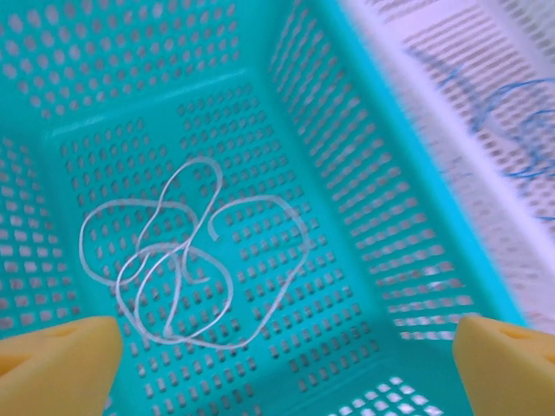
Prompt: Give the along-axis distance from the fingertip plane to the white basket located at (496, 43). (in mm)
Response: 327 mm.

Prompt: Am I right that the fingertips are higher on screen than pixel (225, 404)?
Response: Yes.

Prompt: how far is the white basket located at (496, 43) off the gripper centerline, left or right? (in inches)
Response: Right 8.7 in.

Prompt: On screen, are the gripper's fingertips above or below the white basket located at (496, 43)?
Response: Below.

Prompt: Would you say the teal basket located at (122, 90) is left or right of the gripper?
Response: Left.

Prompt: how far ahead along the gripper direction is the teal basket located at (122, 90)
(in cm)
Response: 21.8 cm.

